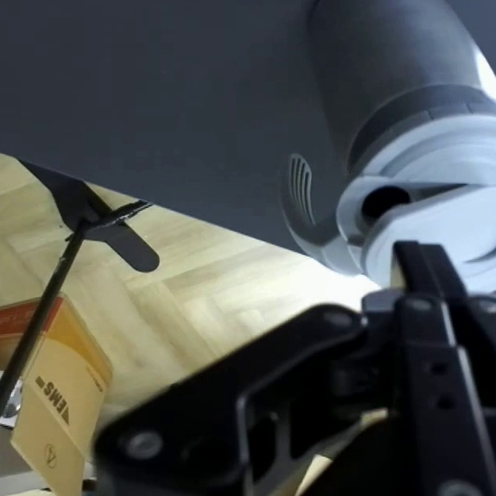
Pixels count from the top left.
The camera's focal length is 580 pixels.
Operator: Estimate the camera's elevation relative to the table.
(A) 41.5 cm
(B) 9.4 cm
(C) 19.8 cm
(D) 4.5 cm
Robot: A
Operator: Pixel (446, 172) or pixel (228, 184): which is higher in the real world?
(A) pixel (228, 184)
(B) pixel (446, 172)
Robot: B
